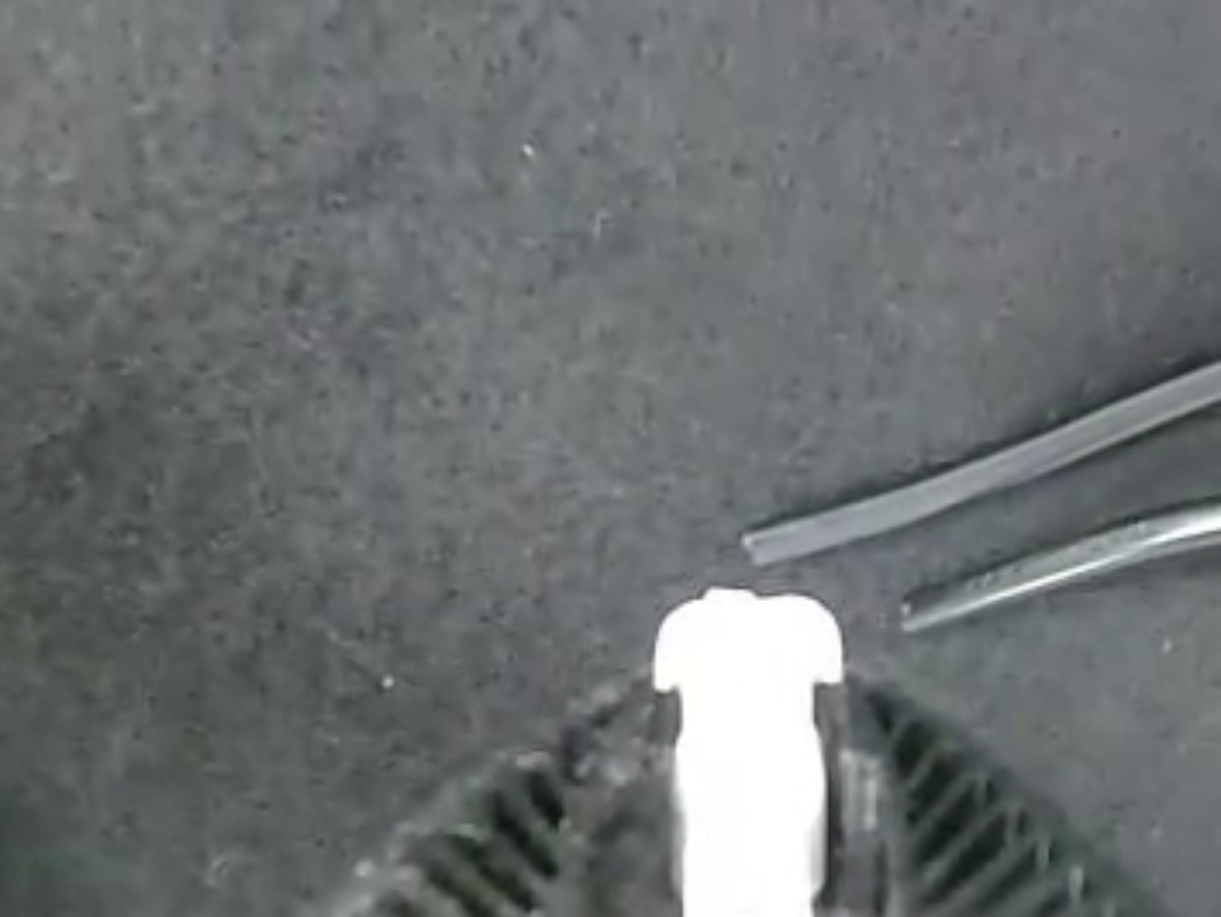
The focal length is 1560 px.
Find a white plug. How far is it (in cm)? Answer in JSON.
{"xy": [746, 656], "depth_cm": 12.7}
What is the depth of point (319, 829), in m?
0.188
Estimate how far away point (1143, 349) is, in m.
0.174
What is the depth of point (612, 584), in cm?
18.0
